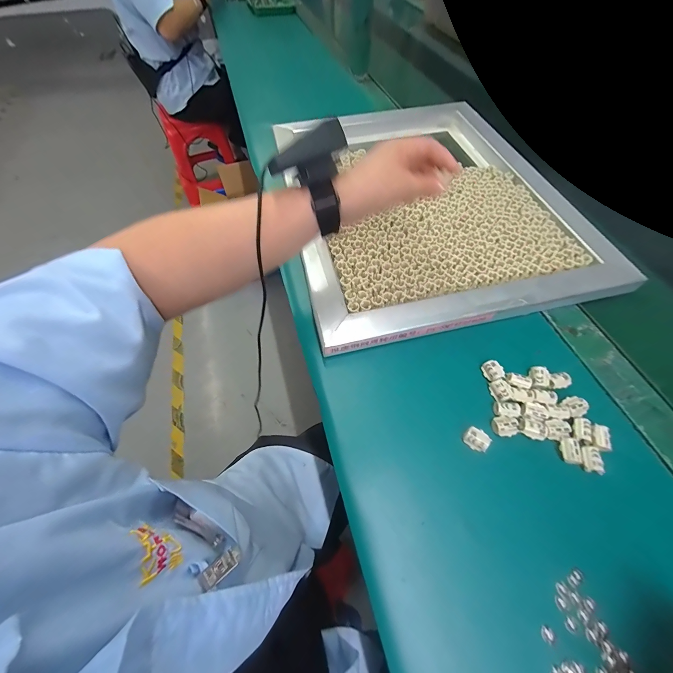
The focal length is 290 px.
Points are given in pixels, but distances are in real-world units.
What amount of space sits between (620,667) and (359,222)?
0.495 m

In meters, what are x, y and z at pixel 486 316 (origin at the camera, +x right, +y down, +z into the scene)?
(0.179, -0.024, 0.344)

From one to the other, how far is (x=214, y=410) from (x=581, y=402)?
1135 mm

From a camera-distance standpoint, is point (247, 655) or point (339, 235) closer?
point (247, 655)

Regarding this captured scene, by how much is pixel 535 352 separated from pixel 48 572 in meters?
0.430

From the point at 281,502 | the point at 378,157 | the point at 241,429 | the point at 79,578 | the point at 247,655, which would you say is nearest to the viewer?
the point at 79,578

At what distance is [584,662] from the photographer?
21.3 cm

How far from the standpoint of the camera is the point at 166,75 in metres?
1.144

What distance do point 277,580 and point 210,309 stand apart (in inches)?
52.56

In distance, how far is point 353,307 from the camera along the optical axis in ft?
1.160

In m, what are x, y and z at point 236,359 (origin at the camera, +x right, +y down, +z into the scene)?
(-0.440, 0.101, 1.258)

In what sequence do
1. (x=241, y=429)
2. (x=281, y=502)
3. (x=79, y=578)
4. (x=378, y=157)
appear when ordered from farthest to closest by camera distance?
1. (x=241, y=429)
2. (x=281, y=502)
3. (x=378, y=157)
4. (x=79, y=578)

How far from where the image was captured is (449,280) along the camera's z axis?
371 millimetres

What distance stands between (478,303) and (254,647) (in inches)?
14.45

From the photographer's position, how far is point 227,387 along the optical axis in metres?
1.181

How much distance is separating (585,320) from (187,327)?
4.743 feet

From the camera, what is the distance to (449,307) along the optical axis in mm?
343

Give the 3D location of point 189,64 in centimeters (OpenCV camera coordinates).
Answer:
(-58.0, -107.3, 113.0)

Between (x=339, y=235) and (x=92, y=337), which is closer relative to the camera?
(x=92, y=337)

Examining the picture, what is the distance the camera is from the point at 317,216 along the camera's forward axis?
0.919ft

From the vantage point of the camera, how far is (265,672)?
19.4 cm

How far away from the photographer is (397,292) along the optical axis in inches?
14.23

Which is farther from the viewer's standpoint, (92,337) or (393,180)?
(393,180)
